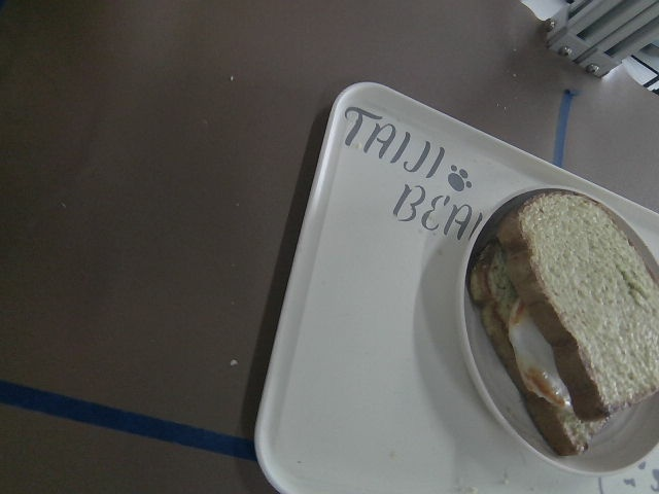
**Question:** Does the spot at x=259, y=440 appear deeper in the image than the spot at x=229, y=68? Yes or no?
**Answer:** no

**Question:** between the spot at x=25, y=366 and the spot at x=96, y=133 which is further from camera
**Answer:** The spot at x=96, y=133 sits farther back.

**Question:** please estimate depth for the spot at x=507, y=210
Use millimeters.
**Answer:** Its depth is about 345 mm.

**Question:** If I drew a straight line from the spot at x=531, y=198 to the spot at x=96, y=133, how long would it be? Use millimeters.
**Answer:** Around 279 mm.

